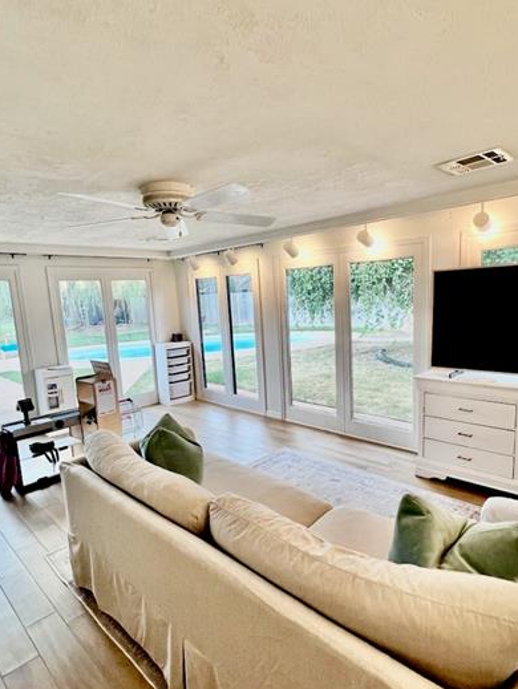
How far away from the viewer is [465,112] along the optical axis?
189 cm

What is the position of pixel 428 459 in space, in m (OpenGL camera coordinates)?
(1.46, -1.01, -3.47)

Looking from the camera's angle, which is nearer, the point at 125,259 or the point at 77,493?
the point at 77,493

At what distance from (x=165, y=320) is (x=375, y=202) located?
3957 millimetres

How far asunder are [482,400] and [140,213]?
10.4 feet

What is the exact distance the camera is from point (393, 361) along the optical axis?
4.21 m

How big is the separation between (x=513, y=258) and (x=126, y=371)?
16.9 ft

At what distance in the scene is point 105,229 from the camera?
13.8 feet

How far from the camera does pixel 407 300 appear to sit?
399 cm

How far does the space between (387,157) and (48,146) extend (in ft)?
6.05

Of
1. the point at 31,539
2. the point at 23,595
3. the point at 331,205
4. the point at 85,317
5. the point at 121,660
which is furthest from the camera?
the point at 85,317

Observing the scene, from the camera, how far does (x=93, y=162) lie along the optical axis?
2.27 m

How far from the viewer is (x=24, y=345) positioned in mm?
5135

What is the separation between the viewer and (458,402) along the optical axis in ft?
10.7

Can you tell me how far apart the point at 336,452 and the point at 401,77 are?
131 inches

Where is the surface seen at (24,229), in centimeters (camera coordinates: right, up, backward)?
(-228, 111, -403)

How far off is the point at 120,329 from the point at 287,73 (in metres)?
5.21

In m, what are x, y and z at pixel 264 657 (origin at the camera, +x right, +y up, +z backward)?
(0.02, -0.92, -1.16)

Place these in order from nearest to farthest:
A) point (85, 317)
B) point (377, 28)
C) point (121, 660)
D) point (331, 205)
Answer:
point (377, 28)
point (121, 660)
point (331, 205)
point (85, 317)

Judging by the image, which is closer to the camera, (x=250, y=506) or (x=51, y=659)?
(x=250, y=506)

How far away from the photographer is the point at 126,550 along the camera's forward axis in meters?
1.74

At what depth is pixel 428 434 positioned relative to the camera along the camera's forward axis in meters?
3.46

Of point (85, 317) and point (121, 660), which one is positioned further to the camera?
point (85, 317)
